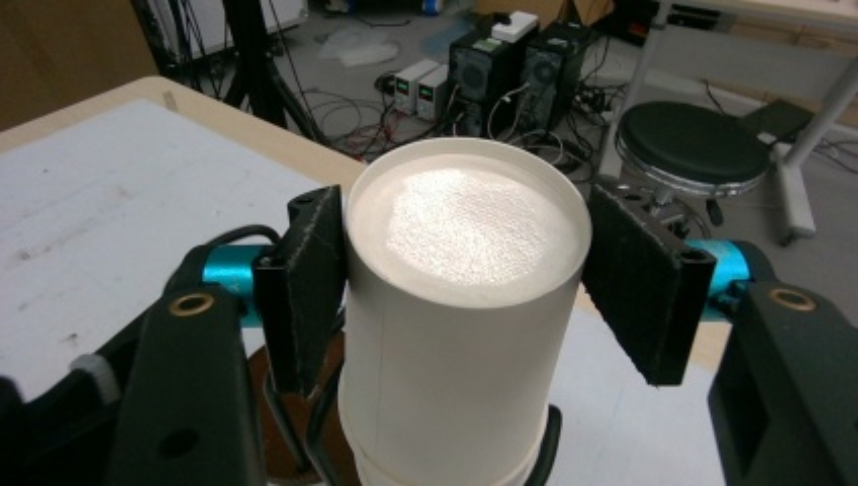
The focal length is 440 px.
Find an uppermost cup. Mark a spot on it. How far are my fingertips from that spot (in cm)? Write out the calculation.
Where the fingertips would meet: at (463, 268), depth ≈ 11.2 cm
Uppermost cup: at (466, 298), depth ≈ 8.4 cm
Forward = object depth − fingertip depth = 8.4 − 11.2 = -2.8 cm
Right of the fingertips ≈ -0.2 cm
Down from the fingertips ≈ 0.4 cm
Total distance = √(forward² + right² + down²) = √((-2.8)² + (-0.2)² + 0.4²) = 2.8 cm
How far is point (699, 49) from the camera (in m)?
1.472
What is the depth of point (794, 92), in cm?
145.7
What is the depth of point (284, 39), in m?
2.377
